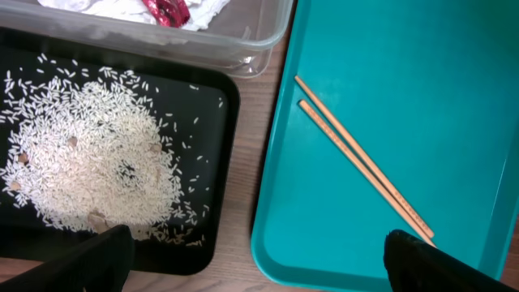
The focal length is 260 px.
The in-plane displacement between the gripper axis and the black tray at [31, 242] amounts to 8.6 in to the left and 4.7 in down.
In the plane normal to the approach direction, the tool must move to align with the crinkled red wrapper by 3.0 in to the left and 3.0 in up.
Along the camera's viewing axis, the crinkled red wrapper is 8.8 in out.
